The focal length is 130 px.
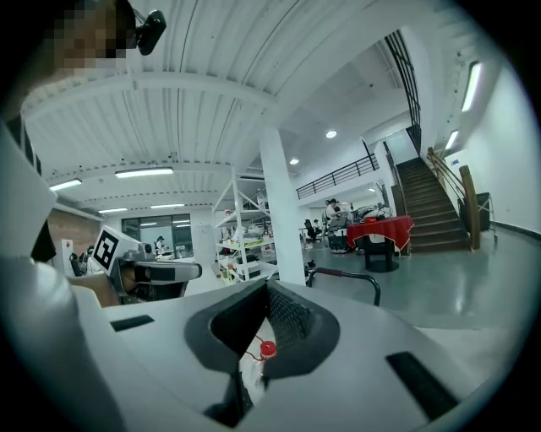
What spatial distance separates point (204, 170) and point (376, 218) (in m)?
3.445

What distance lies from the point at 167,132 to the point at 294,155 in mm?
7002

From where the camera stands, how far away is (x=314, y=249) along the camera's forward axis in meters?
4.184

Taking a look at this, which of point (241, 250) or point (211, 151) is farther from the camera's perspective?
point (211, 151)

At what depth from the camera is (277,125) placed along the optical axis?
160.9 centimetres

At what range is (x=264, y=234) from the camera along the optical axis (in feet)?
5.659

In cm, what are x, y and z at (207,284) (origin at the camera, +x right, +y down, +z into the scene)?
(-156.7, 172.5, 294.3)

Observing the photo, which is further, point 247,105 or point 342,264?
point 342,264

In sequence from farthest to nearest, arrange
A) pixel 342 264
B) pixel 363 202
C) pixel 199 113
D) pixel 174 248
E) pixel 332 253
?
pixel 363 202, pixel 174 248, pixel 332 253, pixel 342 264, pixel 199 113

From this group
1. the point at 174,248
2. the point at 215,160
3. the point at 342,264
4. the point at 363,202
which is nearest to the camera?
the point at 342,264

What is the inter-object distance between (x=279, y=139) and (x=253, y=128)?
60.6cm

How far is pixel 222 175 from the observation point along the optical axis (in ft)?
11.266

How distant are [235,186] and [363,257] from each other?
9.105 feet

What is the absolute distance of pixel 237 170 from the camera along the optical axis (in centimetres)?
282.6

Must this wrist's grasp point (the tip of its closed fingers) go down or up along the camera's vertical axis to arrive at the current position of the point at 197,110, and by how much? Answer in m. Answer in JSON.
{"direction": "up", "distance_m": 1.538}

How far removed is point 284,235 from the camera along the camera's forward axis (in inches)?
59.09

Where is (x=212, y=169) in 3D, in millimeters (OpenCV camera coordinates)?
(-1269, -1153, 2707)

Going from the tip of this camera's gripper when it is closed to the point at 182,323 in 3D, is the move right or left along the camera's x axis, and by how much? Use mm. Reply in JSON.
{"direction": "left", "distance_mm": 34}

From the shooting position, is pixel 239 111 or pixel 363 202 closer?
pixel 239 111

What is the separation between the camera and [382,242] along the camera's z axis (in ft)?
6.763

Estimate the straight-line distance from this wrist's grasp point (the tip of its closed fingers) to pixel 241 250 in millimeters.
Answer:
1364

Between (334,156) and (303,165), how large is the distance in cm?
218.4

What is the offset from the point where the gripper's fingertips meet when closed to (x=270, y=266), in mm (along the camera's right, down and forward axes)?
(59, 679, 1793)

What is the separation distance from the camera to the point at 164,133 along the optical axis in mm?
1468

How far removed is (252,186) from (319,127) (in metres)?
5.746

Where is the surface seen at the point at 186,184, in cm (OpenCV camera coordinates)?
(-246.4, -105.4, 343.0)

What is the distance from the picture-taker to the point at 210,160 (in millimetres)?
2584
